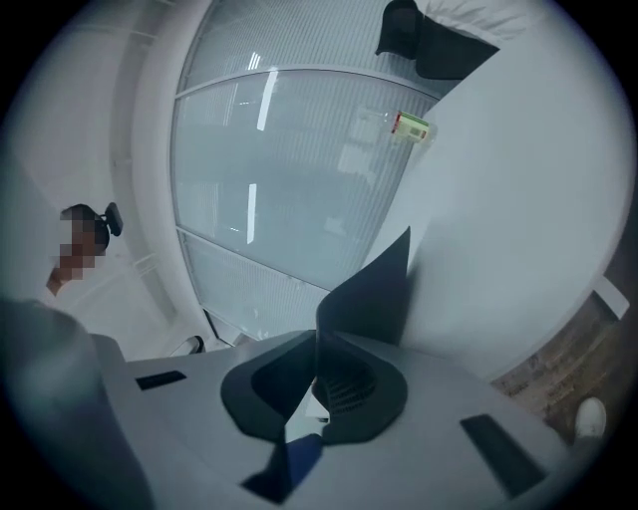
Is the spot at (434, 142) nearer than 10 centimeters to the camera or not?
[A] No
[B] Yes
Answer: [A]
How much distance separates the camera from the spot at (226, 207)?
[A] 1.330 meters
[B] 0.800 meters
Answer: [B]
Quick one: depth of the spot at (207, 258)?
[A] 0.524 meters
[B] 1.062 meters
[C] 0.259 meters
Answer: [B]
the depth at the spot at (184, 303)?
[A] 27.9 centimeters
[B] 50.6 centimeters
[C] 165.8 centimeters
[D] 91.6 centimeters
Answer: [C]
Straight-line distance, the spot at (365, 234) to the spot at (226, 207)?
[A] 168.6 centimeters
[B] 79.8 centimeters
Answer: [B]
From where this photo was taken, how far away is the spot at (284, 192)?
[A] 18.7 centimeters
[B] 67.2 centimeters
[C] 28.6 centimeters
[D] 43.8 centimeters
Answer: [B]
